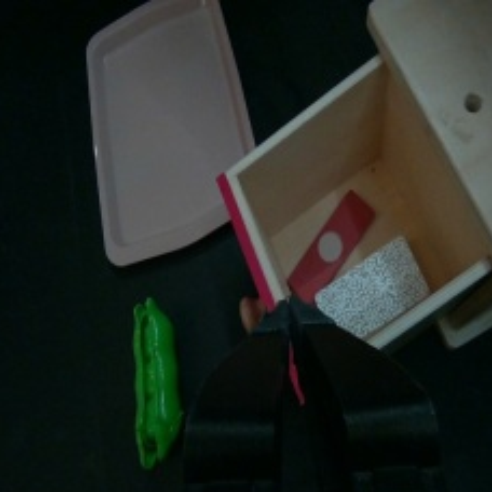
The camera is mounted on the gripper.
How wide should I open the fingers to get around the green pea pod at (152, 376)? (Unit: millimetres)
approximately 30 millimetres

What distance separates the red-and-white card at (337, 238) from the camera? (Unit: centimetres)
approximately 26.6 centimetres

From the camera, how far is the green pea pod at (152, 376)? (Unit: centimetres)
approximately 24.3 centimetres

